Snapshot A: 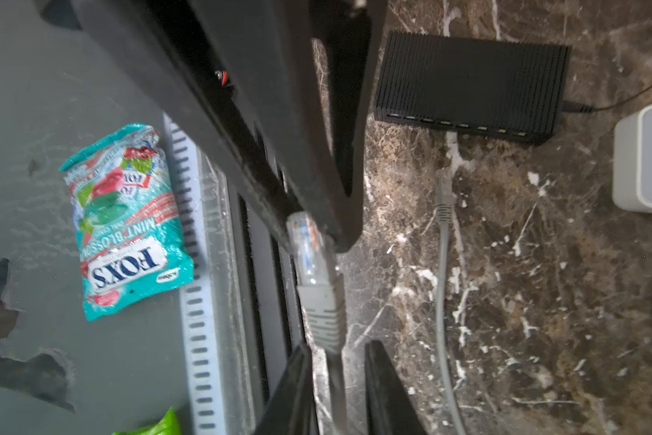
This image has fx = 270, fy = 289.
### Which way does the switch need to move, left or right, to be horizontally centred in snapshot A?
left

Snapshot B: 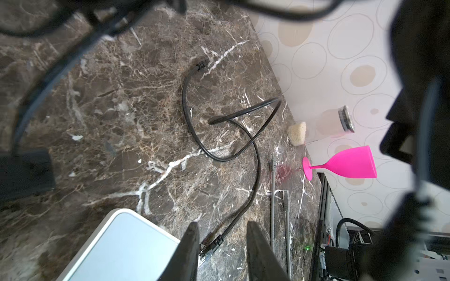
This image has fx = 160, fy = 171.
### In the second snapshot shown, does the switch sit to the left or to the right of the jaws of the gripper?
left

